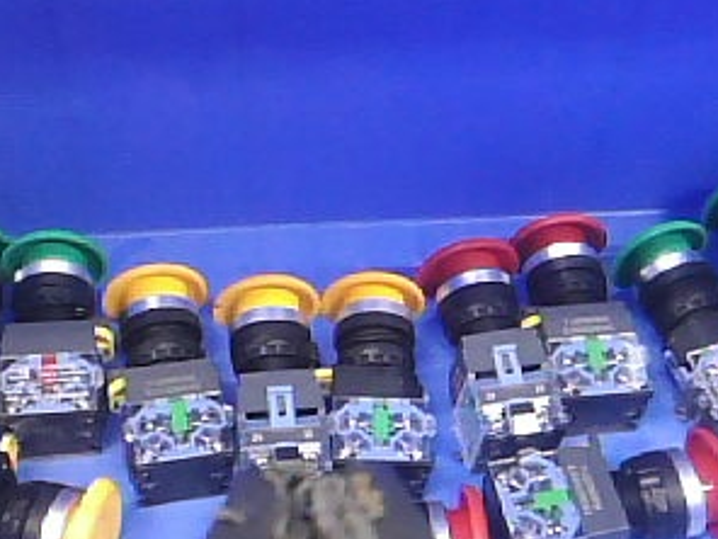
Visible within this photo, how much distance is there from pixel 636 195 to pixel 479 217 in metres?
0.064

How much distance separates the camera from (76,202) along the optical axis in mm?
456

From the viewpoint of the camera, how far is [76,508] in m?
0.360

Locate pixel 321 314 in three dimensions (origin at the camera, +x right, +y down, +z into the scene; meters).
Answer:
(-0.014, 0.016, 0.431)

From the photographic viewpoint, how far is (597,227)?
0.448 metres

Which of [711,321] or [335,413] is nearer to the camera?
[335,413]

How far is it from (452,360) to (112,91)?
0.155 metres

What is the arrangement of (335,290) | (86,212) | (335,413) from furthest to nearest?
(86,212)
(335,290)
(335,413)

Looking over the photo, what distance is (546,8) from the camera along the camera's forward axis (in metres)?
0.413

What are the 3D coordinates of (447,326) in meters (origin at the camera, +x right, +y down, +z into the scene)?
(0.032, 0.020, 0.428)

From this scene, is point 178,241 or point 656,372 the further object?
point 178,241

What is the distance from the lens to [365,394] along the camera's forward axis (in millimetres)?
401

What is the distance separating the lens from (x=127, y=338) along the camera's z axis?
1.354 ft

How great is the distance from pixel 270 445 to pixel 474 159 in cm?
14.8

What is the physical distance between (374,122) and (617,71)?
0.090 m

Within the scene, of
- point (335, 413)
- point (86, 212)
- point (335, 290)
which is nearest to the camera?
point (335, 413)

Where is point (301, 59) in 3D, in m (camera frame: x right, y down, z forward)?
(-0.020, -0.074, 0.417)

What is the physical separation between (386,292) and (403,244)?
2.14 inches

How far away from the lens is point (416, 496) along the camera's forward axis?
0.394m

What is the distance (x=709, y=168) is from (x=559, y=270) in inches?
3.48

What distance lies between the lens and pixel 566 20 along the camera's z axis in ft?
1.375

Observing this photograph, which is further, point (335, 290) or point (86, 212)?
point (86, 212)

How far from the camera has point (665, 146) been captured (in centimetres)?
47.0
